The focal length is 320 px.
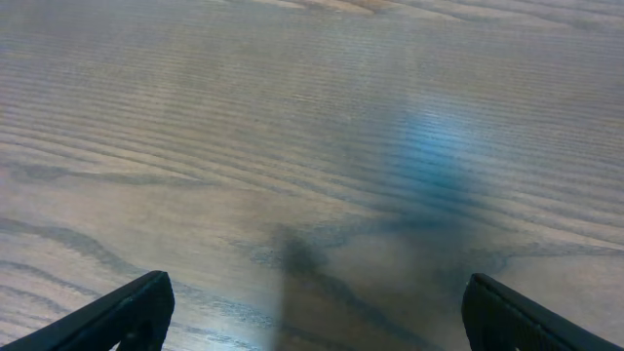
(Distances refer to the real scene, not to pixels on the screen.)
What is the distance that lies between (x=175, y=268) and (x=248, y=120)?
11.3 centimetres

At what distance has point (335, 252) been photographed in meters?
0.19

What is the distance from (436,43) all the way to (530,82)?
0.247 feet

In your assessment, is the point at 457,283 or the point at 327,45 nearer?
the point at 457,283

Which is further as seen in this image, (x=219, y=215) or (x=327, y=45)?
(x=327, y=45)

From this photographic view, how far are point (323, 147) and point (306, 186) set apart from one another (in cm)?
3.1

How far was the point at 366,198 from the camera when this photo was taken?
20.1 cm

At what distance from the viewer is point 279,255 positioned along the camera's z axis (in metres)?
0.19

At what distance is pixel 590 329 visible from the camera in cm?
16.1

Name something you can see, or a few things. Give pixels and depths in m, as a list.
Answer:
- tabletop (293,117): 0.233 m

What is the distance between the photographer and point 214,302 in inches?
7.15

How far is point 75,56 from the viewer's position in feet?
0.93

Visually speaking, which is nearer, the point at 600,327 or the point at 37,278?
the point at 600,327

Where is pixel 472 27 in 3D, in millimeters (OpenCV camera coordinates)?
(130, -122, 258)

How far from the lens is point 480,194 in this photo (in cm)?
19.6

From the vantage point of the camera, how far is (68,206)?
0.710ft

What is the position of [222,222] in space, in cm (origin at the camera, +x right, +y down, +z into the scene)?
(-5.9, 3.0, 20.2)

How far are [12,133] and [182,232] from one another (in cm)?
17.8
